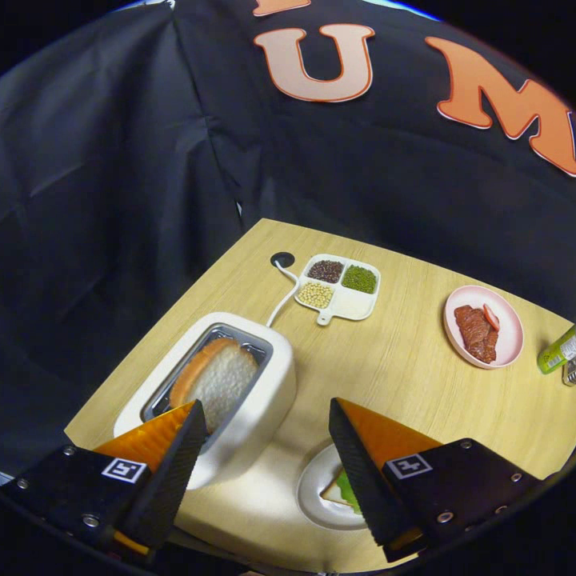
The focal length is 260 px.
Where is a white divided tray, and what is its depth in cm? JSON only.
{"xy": [369, 308], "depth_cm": 45.3}
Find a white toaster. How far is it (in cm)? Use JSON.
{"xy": [248, 408], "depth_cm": 21.3}
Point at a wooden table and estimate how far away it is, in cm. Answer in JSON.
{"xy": [404, 377], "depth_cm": 36.7}
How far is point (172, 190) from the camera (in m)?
0.741
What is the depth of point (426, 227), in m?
0.568
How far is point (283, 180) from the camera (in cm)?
79.9
